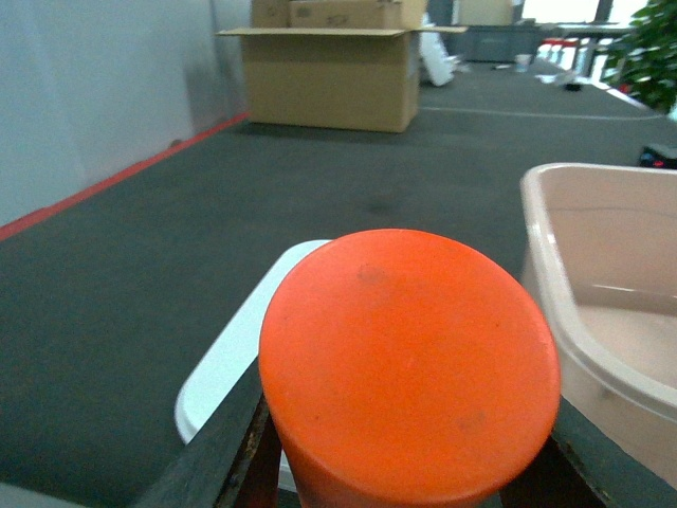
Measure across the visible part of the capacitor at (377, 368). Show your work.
True size: about 4.5 cm
Edge pixels: (259, 368), (559, 368)
Size in the image = 559 - 259 = 300 px
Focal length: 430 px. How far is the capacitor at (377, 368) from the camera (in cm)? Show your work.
Distance from the camera = focal length * true size / size in the image = 430 * 4.5 / 300 = 6.5 cm
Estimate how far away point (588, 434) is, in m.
0.067
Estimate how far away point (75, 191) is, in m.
0.823
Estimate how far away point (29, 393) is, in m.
0.389
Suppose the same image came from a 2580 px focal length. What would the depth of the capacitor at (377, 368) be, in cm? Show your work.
Distance from the camera = focal length * true size / size in the image = 2580 * 4.5 / 300 = 38.7 cm
